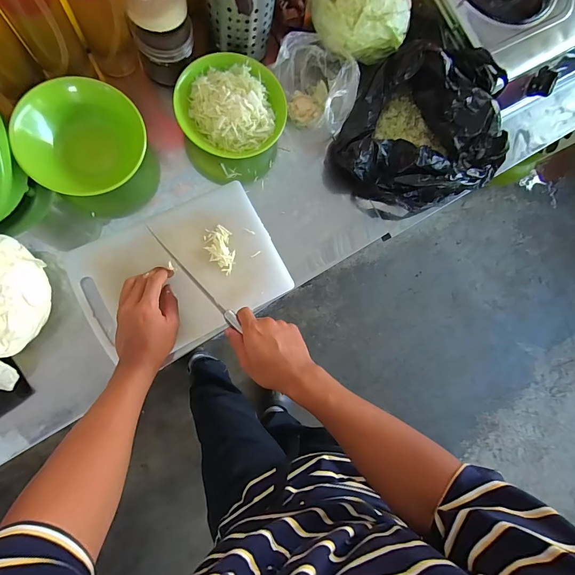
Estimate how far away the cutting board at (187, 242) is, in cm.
52.0
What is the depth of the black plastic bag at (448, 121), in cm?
55.9
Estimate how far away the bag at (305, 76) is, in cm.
54.6
